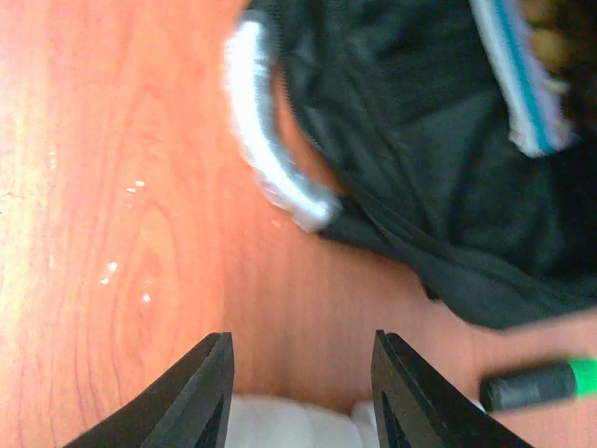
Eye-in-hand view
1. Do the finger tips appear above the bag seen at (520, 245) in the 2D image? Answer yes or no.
no
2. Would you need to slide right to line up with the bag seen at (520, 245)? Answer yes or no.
yes
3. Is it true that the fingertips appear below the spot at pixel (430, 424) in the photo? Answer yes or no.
no
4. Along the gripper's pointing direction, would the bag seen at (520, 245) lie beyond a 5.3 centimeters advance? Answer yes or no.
yes
